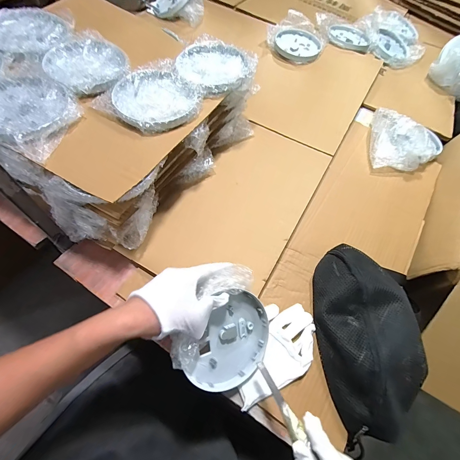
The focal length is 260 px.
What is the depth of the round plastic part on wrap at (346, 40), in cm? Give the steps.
Opposite edges: (327, 32), (370, 42)
Actual size ≈ 13.9 cm
Size in pixels = √((370 - 327)² + (42 - 32)²) = 44 px
Depth = focal length · actual size / size in pixels = 260 · 13.9 / 44 = 82.1 cm
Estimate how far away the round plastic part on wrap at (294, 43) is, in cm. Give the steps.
Opposite edges: (273, 46), (322, 46)
Actual size ≈ 14.4 cm
Size in pixels = 322 - 273 = 49 px
Depth = focal length · actual size / size in pixels = 260 · 14.4 / 49 = 76.4 cm
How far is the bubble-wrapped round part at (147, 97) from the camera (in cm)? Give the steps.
Opposite edges: (103, 112), (170, 61)
Actual size ≈ 14.4 cm
Size in pixels = √((170 - 103)² + (112 - 61)²) = 84 px
Depth = focal length · actual size / size in pixels = 260 · 14.4 / 84 = 44.6 cm
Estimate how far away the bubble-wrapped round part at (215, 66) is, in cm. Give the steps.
Opposite edges: (178, 55), (250, 84)
Actual size ≈ 14.8 cm
Size in pixels = √((250 - 178)² + (84 - 55)²) = 78 px
Depth = focal length · actual size / size in pixels = 260 · 14.8 / 78 = 49.3 cm
